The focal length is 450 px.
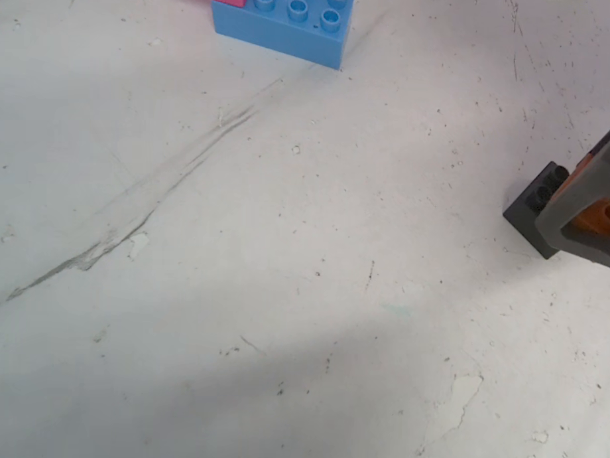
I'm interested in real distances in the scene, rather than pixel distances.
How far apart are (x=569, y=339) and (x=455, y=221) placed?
2.98 inches

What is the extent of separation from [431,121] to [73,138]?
0.162m

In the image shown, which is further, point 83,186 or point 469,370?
point 83,186

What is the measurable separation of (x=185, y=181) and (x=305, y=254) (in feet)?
0.195

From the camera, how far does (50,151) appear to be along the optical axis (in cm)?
21.7

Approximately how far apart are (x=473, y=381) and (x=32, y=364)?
0.537 ft

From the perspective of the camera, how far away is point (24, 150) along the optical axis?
217 mm

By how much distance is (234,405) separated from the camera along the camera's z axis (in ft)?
0.585

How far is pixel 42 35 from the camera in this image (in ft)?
0.785

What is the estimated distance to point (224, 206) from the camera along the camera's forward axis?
0.209m

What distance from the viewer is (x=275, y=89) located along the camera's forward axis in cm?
23.4

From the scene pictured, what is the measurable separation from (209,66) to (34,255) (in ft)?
0.348

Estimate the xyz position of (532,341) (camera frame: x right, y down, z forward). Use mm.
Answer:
(104, 49, 186)

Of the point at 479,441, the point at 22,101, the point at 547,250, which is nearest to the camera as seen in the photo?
the point at 479,441

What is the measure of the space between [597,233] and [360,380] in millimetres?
114

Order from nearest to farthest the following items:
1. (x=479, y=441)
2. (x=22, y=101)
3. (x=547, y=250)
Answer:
(x=479, y=441)
(x=547, y=250)
(x=22, y=101)

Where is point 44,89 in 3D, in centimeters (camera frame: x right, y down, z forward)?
(-10.7, -5.6, 22.9)

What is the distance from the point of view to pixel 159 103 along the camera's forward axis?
0.748 feet

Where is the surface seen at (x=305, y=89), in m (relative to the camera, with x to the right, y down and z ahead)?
(0.003, -0.066, 0.235)

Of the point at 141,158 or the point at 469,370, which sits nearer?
the point at 469,370

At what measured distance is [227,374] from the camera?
7.19 inches

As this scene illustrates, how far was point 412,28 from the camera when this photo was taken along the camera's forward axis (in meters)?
0.256

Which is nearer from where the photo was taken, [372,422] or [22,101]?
[372,422]
